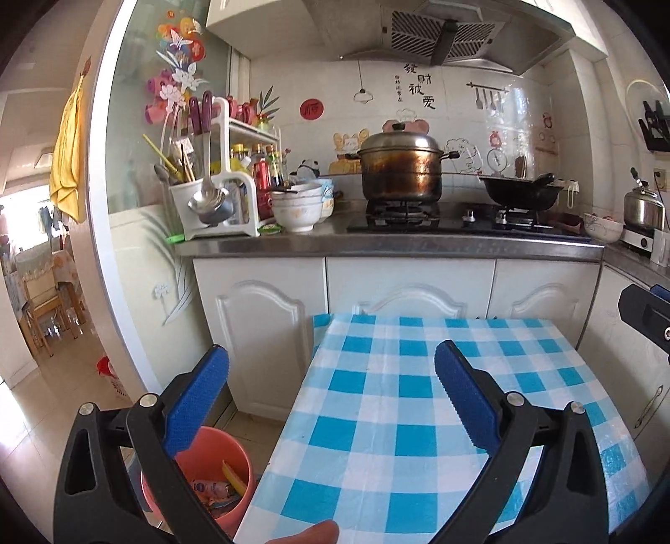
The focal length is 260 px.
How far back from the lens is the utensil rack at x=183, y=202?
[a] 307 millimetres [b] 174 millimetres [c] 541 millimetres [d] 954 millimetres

c

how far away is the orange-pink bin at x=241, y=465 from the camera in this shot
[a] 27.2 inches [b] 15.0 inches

b

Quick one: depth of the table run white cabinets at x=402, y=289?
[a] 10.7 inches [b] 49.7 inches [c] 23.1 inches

c

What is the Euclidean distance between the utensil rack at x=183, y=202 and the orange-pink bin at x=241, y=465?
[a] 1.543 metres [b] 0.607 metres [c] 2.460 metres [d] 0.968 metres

b

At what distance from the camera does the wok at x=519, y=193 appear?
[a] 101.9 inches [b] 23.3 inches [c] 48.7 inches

b

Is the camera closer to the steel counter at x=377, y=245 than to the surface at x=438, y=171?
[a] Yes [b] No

a

